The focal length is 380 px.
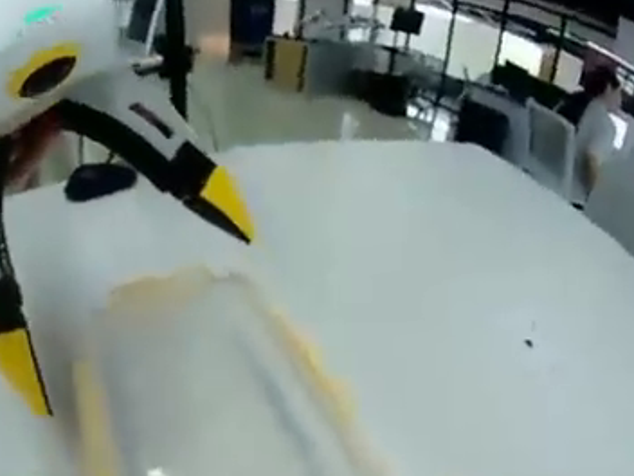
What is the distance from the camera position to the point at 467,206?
1.929 feet

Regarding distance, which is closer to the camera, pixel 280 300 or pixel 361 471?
pixel 361 471

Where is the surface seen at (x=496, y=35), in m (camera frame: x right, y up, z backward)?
(2.353, 2.614, -3.947)

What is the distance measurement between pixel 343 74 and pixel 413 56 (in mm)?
949

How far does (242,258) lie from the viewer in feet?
1.194

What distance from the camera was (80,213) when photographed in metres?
0.397

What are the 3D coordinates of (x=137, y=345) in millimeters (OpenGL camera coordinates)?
(-132, -78, -253)

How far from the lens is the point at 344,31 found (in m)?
4.607

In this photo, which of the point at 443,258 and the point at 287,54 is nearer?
the point at 443,258

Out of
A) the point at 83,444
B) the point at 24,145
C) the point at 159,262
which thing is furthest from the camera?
the point at 159,262

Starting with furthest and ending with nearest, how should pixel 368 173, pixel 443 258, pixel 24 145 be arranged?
pixel 368 173, pixel 443 258, pixel 24 145

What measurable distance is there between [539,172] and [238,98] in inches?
127.74

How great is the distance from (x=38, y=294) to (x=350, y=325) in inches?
11.07

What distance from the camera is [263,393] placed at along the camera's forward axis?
240mm

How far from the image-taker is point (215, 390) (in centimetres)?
23.5

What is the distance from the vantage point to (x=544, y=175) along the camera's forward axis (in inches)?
67.60

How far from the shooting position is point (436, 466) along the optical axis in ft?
0.700

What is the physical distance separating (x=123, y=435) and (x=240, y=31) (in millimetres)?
5535

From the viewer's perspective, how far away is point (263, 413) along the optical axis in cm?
22.7

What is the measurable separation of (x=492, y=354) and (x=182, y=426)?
0.887 ft

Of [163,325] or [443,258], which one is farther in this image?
[443,258]

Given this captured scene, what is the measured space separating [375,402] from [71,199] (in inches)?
16.95

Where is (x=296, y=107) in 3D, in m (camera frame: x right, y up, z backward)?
(-0.174, 1.429, -4.002)
